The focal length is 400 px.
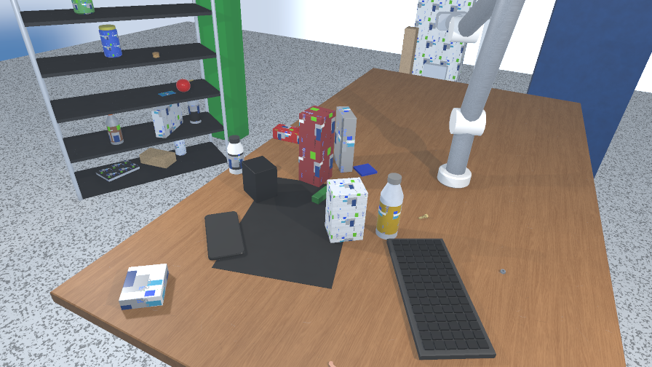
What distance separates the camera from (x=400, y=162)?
1.262 m

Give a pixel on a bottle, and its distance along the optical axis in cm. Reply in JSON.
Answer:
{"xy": [390, 207], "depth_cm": 89.0}

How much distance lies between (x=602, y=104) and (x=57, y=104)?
9.112 ft

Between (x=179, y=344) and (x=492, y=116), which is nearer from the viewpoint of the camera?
(x=179, y=344)

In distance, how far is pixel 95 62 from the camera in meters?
2.010

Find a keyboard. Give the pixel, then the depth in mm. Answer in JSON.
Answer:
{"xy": [437, 301], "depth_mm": 761}

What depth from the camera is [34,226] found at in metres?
1.977

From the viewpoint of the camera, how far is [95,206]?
7.000 ft

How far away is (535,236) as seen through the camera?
971mm

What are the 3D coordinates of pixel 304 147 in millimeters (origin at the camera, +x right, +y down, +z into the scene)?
(-58, -97, 1079)

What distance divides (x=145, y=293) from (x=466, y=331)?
58.0 centimetres

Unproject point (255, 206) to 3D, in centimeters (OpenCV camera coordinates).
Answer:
(-18.1, 5.9, 102.8)

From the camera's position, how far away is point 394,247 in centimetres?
89.0

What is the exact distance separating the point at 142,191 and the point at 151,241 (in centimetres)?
152.1

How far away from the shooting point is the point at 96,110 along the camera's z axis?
206.4cm

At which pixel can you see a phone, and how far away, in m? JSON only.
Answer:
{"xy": [223, 236], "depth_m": 0.911}

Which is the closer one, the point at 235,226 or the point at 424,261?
the point at 424,261

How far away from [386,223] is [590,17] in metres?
1.669

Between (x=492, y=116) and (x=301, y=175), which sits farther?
(x=492, y=116)

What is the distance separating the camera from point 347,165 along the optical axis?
118.3cm

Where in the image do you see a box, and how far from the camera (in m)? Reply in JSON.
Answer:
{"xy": [344, 138], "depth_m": 1.133}
